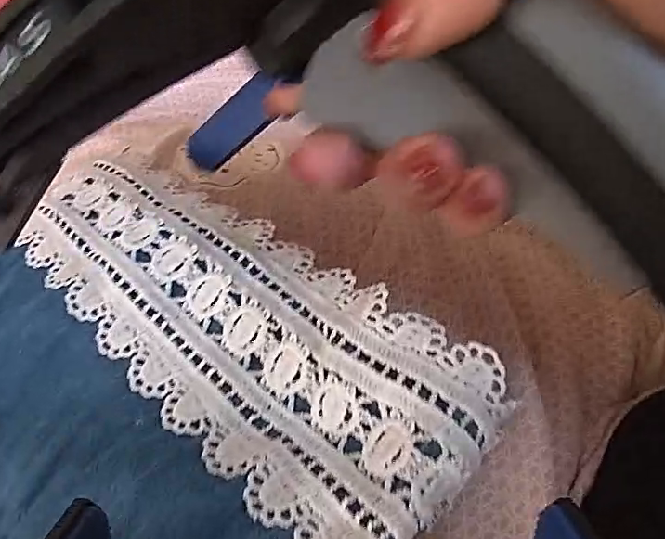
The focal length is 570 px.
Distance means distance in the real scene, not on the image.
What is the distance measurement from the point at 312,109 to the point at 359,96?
0.01m

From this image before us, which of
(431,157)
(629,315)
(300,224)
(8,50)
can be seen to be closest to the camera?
(8,50)

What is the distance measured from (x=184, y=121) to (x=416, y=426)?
257mm

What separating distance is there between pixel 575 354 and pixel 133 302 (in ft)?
0.47

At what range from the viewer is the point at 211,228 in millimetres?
193

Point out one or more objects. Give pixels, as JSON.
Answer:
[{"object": "white lace cuff", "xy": [301, 378]}]

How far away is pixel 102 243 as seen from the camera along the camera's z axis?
0.632 feet

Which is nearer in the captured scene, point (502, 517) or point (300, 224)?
point (502, 517)

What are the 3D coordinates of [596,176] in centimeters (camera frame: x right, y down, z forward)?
(5.0, -1.9, 10.0)

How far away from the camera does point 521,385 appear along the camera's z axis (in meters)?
0.16

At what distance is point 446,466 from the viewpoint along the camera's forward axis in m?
0.12

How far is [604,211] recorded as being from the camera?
4.02 inches

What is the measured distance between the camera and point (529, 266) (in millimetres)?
198

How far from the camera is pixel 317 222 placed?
0.22m

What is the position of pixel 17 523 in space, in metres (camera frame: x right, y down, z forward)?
(-0.088, 0.068, 0.129)

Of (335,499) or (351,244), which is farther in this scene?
(351,244)

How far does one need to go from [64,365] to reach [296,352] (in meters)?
0.08

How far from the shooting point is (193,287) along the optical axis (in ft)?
0.58
